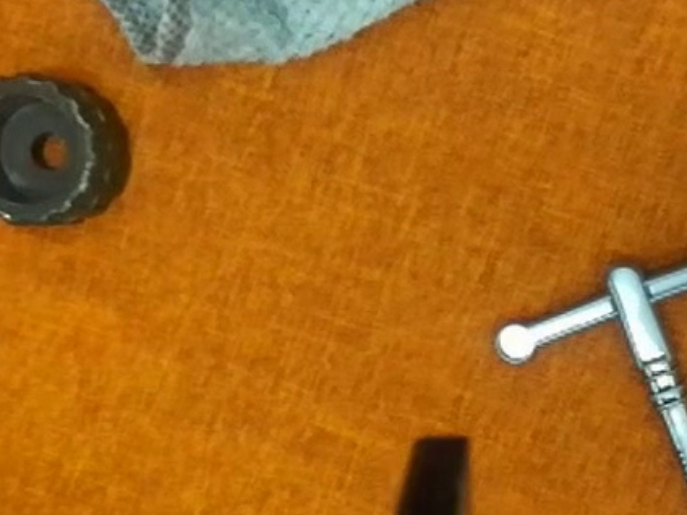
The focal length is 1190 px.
> Which one is deeper in the image, point column 639, row 222 or point column 49, row 481?
Point column 49, row 481 is further away.
> The dark round knob located at column 13, row 144 is how far from the camera?
Roughly 21.3 in.
> distance from the dark round knob located at column 13, row 144 to point column 388, row 488?
Approximately 8.4 in.
> Estimate how far point column 482, row 489 lies from point column 201, row 383 in the physical scene.
The distance is about 5.1 in.
> Report the depth value at point column 401, row 46.
Point column 401, row 46 sits about 19.6 in away.
> I'm checking: point column 388, row 488 further than 15 in from the camera?
yes
